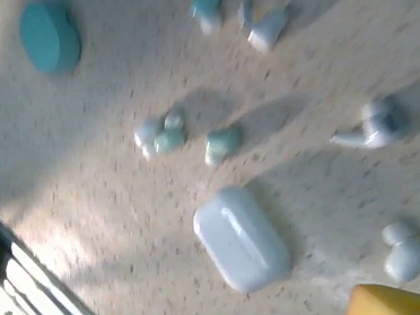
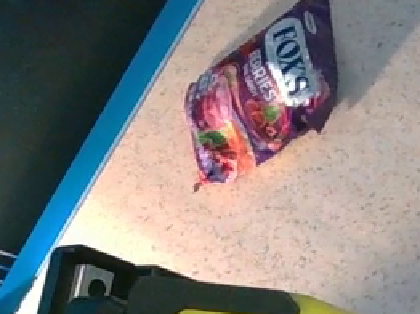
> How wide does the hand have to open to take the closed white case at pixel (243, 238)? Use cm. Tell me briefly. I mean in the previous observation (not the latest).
Just about 4.1 centimetres.
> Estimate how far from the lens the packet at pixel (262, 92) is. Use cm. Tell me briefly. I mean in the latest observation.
The camera is 51.9 centimetres from the packet at pixel (262, 92).
